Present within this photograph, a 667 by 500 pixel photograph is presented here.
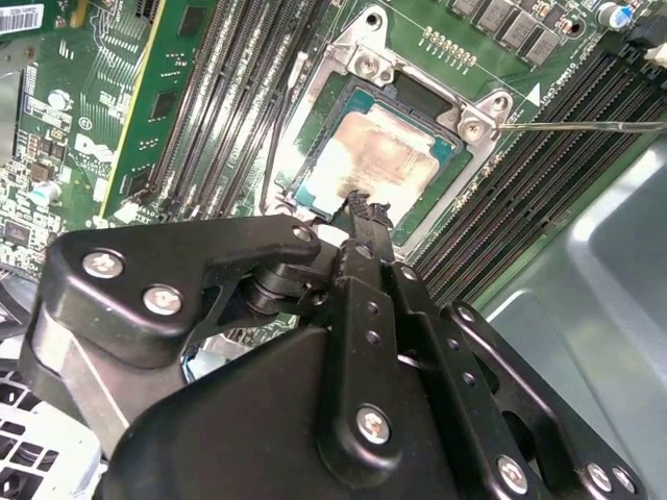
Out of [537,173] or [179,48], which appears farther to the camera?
[537,173]

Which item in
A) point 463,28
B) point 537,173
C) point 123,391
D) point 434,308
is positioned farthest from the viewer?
point 537,173

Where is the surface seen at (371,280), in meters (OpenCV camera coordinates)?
(0.011, 0.009, 0.112)

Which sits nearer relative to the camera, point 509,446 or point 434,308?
point 509,446

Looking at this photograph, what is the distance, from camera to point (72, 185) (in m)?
0.182

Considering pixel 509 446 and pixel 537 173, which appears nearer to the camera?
pixel 509 446

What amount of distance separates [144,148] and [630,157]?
189 mm

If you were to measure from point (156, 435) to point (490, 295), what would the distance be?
7.20 inches

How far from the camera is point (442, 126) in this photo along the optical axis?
0.158 meters

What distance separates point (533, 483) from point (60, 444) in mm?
249

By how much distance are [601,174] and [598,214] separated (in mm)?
18

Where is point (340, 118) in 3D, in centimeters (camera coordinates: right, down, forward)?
(0.3, -4.9, 15.5)

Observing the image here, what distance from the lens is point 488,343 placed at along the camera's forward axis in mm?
109

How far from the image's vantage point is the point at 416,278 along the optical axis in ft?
0.420

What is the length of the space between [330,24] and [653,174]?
13.8cm

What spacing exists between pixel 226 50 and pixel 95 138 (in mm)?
69

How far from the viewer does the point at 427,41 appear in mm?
143

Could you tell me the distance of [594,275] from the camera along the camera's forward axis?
0.538ft

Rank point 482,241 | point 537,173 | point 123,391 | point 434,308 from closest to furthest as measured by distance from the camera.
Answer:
1. point 123,391
2. point 434,308
3. point 537,173
4. point 482,241

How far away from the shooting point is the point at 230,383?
0.064m

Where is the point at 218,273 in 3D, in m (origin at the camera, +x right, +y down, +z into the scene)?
(-0.024, 0.005, 0.088)

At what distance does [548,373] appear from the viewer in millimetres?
163

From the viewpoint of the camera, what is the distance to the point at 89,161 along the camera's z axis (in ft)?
0.575
